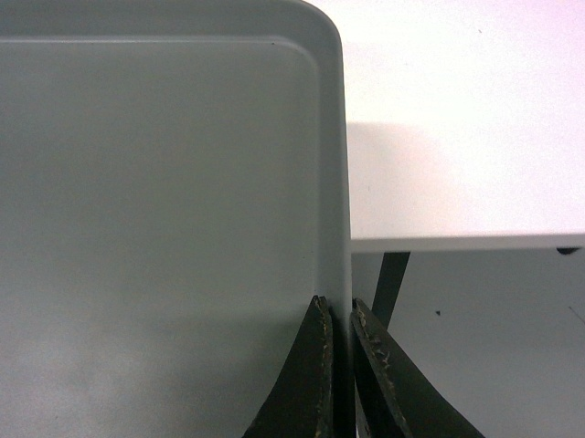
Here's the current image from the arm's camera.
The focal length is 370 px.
[INFO] tray pixel: (156, 182)
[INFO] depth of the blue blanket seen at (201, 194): no blue blanket in view
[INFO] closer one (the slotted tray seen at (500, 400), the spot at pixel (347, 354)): not found
[INFO] the spot at pixel (292, 263) observed depth: 0.117 metres
